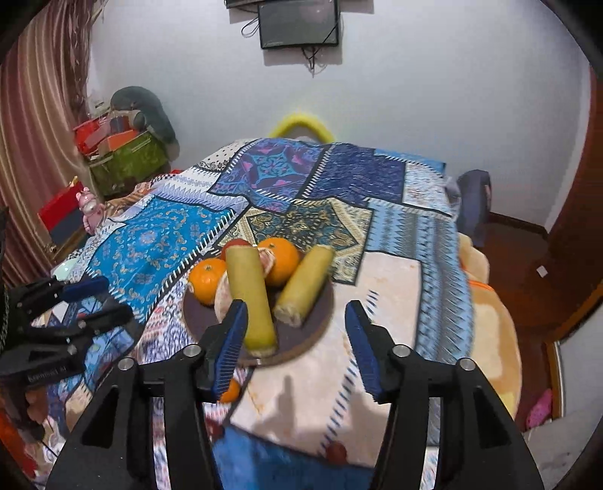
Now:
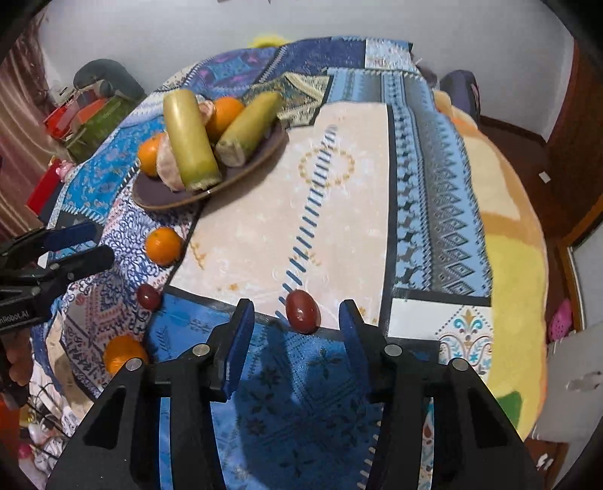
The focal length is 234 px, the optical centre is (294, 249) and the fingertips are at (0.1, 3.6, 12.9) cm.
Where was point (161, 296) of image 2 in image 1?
[222, 428]
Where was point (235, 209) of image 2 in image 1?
[288, 371]
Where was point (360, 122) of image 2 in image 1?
[395, 288]
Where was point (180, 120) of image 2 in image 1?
[247, 282]
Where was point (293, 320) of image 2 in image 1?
[330, 461]
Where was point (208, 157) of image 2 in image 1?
[268, 325]
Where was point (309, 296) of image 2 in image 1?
[344, 448]
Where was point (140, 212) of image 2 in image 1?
[186, 333]
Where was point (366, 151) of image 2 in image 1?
[397, 327]
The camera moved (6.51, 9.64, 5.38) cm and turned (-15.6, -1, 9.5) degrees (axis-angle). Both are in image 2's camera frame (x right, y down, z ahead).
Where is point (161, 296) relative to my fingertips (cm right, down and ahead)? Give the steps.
Match in image 1: (222, 428)
Lens distortion: large, but it has little effect on this depth
Without the rotation = (222, 428) rotated by (15.6, 1, -9.5) degrees = (258, 350)
Disparity in x = 258 - 161 = 97 px
Pixels from centre = 258 - 294 = -36 px
Depth = (focal length · move right - pixels from centre · move ahead) / disparity = (234 · 6.51 - (-36) · 5.38) / 97 = (1523.34 - (-193.68)) / 97 = 1717.02 / 97 = 17.7 cm
Right of the camera ≈ -11.7 cm
Down from the camera ≈ 4.0 cm
Offset = (right, down, depth) - fingertips = (-11.7, 4.0, 17.7) - (0.1, 3.6, 12.9) = (-11.8, 0.4, 4.8) cm
Is that point where the fingertips would close? no
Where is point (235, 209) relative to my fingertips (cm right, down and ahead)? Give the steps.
Match in image 1: (288, 371)
Lens distortion: too large to triangulate
Depth ≈ 19.6 cm
Right of the camera ≈ -5.2 cm
Down from the camera ≈ -3.5 cm
Offset = (right, down, depth) - fingertips = (-5.2, -3.5, 19.6) - (0.1, 3.6, 12.9) = (-5.3, -7.1, 6.7) cm
Is that point where the fingertips would close? no
